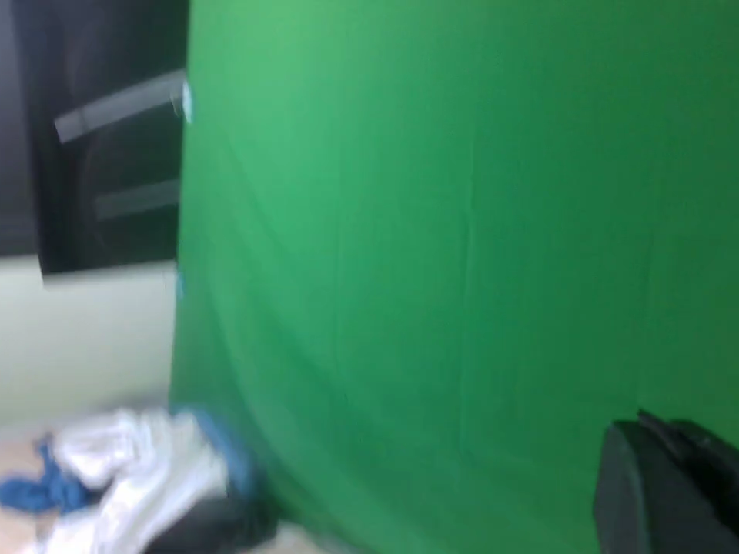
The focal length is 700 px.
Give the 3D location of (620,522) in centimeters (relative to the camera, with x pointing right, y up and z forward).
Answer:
(3.9, -3.8, 10.8)

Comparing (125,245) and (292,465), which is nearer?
(292,465)

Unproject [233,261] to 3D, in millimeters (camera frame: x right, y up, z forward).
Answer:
(-193, 21, 997)

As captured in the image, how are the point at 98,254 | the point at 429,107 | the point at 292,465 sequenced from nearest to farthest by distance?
1. the point at 429,107
2. the point at 292,465
3. the point at 98,254

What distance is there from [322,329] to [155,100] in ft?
2.464

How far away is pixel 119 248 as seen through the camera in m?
1.435

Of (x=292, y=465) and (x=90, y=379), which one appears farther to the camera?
(x=90, y=379)

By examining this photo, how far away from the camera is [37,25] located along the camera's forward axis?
1.273 meters

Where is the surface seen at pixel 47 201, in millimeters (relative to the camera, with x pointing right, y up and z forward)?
(-617, 145, 1358)

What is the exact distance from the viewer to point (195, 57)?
3.304ft

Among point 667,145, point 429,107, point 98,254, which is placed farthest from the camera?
point 98,254

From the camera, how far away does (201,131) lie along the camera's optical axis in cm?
101.6

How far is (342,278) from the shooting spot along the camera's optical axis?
0.858 meters

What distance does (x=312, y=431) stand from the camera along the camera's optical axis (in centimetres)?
91.1

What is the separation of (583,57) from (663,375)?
0.996ft

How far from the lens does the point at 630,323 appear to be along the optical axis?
2.127ft

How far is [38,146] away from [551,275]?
3.448 ft

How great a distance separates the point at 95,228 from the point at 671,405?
45.22 inches

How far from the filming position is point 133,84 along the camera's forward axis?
54.04 inches

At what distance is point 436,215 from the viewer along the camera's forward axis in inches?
30.19

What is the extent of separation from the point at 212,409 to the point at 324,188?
41.0 centimetres

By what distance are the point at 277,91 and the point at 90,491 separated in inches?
23.42
